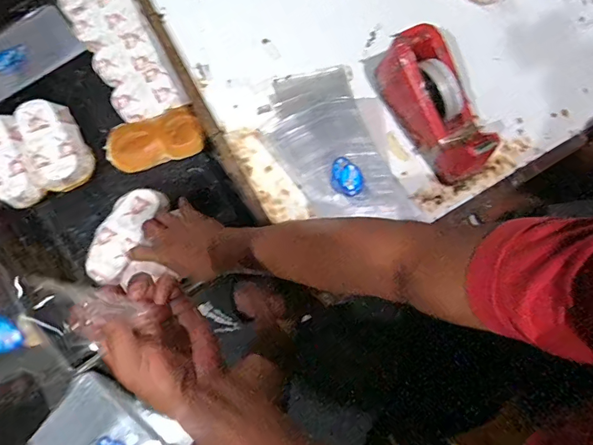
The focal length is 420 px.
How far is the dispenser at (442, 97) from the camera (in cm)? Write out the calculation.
Edge pixels: (395, 35), (472, 176)
Physical span ~ 21.5 cm
Apparent span = sqrt((472 - 395)**2 + (176 - 35)**2) = 161 px
Distance from the camera = focal length * physical span / apparent span = 420 * 21.5 / 161 = 56.1 cm
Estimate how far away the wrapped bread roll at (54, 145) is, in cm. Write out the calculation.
Edge pixels: (37, 99), (72, 190)
Physical span ~ 15.0 cm
Apparent span = sqrt((72 - 37)**2 + (190 - 99)**2) = 97 px
Distance from the camera = focal length * physical span / apparent span = 420 * 15.0 / 97 = 64.9 cm
